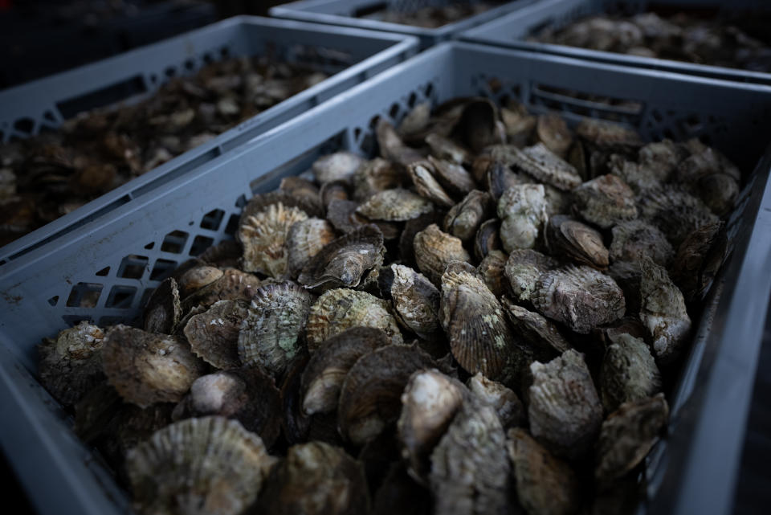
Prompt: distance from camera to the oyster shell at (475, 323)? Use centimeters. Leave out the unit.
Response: 33.9

